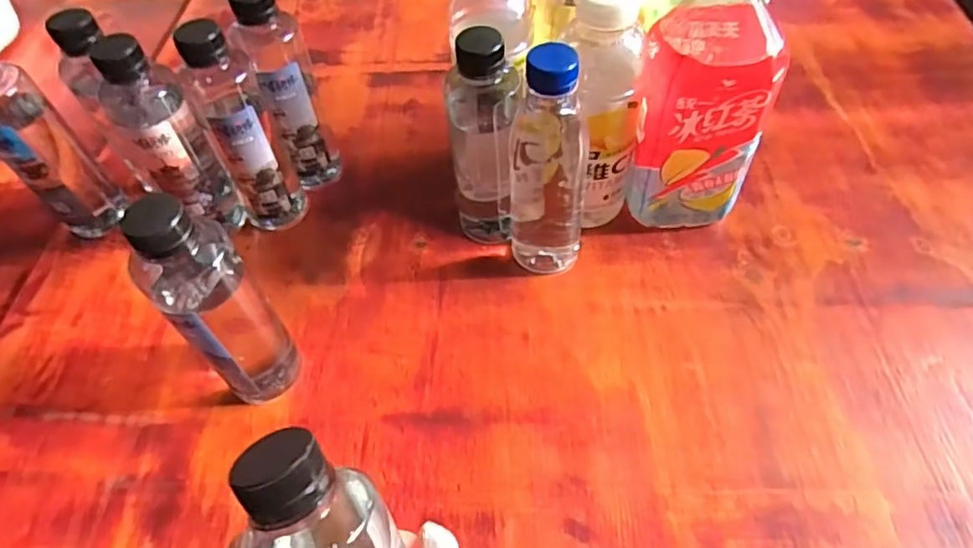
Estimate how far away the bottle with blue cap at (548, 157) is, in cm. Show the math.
Endpoints: (548, 41), (548, 274)
Real size ≈ 16.4 cm
Apparent size = 274 − 41 = 233 px
Focal length ≈ 610 px
Distance from the camera = focal length × real size / apparent size = 610 × 16.4 / 233 = 42.9 cm
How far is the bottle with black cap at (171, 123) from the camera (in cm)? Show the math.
Endpoints: (123, 33), (227, 228)
Real size ≈ 17.1 cm
Apparent size = √((227 − 123)² + (228 − 33)²) = 221 px
Distance from the camera = focal length × real size / apparent size = 610 × 17.1 / 221 = 47.2 cm
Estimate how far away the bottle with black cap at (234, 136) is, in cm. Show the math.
Endpoints: (188, 20), (292, 225)
Real size ≈ 18.0 cm
Apparent size = √((292 − 188)² + (225 − 20)²) = 230 px
Distance from the camera = focal length × real size / apparent size = 610 × 18.0 / 230 = 47.7 cm
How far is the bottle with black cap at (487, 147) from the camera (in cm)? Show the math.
Endpoints: (484, 25), (484, 243)
Real size ≈ 16.4 cm
Apparent size = 243 − 25 = 218 px
Distance from the camera = focal length × real size / apparent size = 610 × 16.4 / 218 = 45.9 cm
